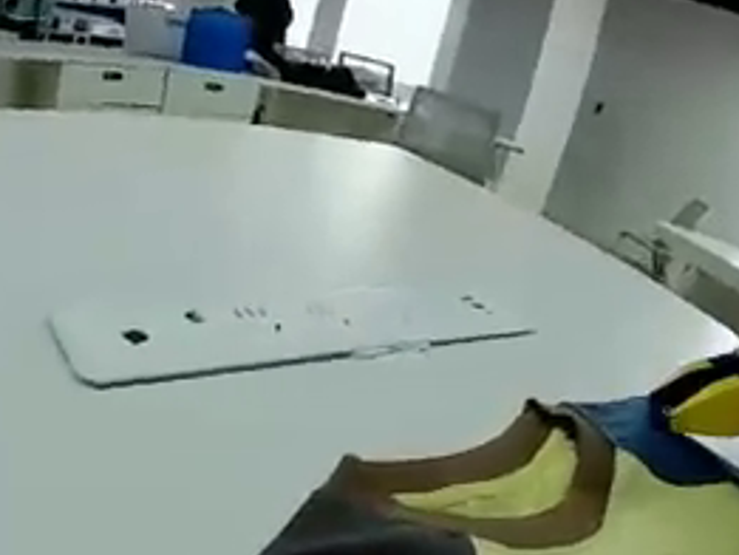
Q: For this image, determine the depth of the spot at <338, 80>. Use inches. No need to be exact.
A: I'd estimate 106 inches.
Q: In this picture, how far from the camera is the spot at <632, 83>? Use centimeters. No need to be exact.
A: About 446 centimeters from the camera.
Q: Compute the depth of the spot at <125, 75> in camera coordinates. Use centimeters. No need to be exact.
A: That's 189 centimeters.
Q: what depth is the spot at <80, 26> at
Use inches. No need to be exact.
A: The camera is 184 inches from the spot at <80, 26>.
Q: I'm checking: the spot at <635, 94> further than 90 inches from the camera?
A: Yes.
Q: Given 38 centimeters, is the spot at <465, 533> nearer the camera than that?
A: Yes.
